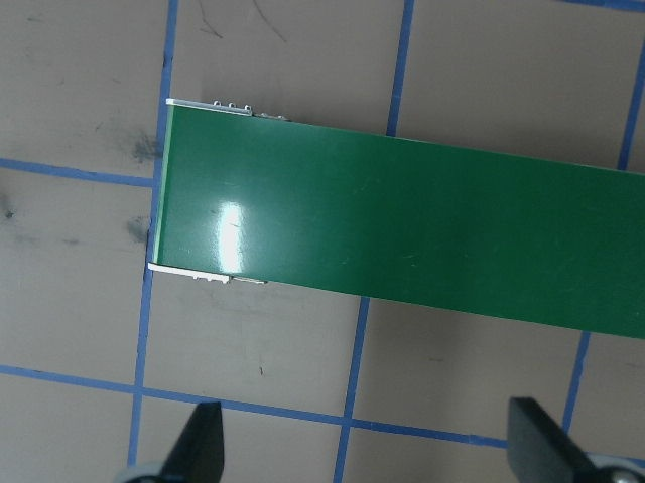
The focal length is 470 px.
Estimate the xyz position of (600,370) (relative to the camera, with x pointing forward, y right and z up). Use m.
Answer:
(0.506, 0.296, -0.144)

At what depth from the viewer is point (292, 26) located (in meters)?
0.48

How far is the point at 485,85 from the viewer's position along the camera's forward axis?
1.573ft

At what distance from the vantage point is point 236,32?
1.591 ft

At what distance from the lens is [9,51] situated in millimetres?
497

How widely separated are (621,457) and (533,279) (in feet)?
0.88

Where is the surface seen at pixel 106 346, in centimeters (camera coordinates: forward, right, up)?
(52.9, -25.2, -12.3)

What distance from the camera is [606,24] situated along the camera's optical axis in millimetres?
467

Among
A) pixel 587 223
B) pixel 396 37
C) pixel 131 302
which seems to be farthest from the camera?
pixel 131 302

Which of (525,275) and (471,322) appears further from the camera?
(471,322)

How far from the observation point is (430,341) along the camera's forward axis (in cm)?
51.1

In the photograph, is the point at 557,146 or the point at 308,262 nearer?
the point at 308,262

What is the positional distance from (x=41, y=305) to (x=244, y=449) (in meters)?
0.28

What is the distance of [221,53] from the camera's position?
488 mm

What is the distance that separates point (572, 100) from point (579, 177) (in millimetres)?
113

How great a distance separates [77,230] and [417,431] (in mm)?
441

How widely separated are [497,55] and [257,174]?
10.80 inches

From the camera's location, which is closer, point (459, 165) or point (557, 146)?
point (459, 165)

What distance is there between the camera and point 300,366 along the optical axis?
521mm

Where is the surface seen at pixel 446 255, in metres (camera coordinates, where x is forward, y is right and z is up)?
(0.426, 0.109, -0.015)

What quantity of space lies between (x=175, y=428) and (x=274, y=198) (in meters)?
0.30

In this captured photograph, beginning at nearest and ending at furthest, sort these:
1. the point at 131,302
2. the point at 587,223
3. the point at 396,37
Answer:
the point at 587,223 < the point at 396,37 < the point at 131,302

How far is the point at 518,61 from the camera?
47.5 centimetres
